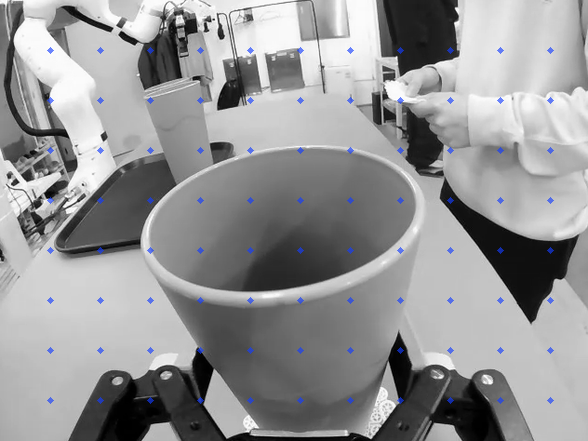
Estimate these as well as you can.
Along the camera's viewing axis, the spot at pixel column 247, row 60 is 151.2 inches out.
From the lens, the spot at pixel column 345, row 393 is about 3.8 inches away.
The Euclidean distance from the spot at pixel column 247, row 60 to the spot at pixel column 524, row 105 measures 158.6 inches.
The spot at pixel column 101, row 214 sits 19.5 inches from the camera.
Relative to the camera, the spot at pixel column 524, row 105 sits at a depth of 14.0 inches.
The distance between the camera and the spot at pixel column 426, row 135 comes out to 87.6 inches.
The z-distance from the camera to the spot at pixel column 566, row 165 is 13.5 inches.
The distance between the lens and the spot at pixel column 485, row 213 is 20.0 inches.
